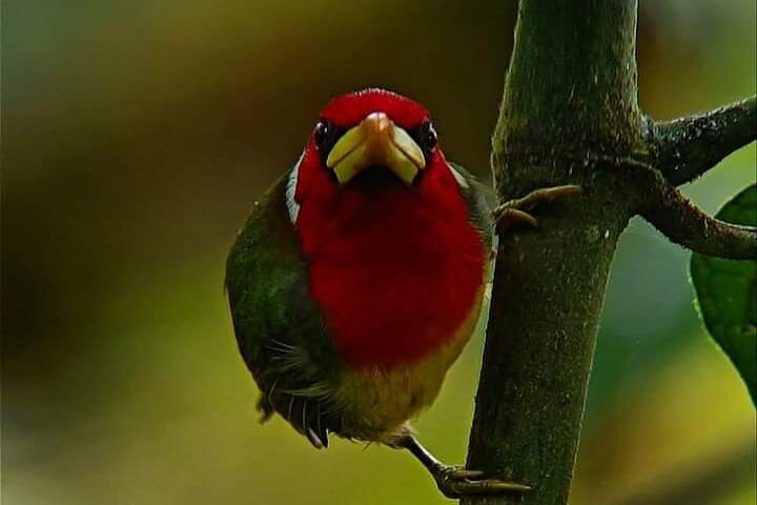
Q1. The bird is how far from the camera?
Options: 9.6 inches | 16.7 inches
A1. 16.7 inches

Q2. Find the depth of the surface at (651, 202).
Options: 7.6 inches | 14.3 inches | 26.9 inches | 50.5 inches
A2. 14.3 inches

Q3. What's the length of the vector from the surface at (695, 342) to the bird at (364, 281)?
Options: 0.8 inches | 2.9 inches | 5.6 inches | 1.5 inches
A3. 5.6 inches

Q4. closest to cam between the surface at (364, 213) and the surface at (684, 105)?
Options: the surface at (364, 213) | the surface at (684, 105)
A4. the surface at (364, 213)

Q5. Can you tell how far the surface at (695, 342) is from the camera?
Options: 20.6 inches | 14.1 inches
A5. 20.6 inches

